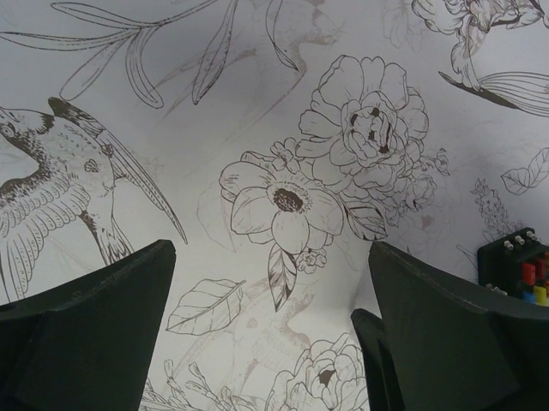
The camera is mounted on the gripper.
Input: From this vantage point, how far off is point (186, 290) in metres?
Output: 0.222 meters, roughly.
Input: Depth of point (419, 298) from the viewer in metres?
Output: Somewhere near 0.098 meters.
Input: Quick check: how far is point (419, 298) from point (186, 290) in metres?
Output: I'd say 0.162 meters.
Input: Can you measure point (427, 139) to point (334, 44) in metres?
Output: About 0.107 meters, straight-line.
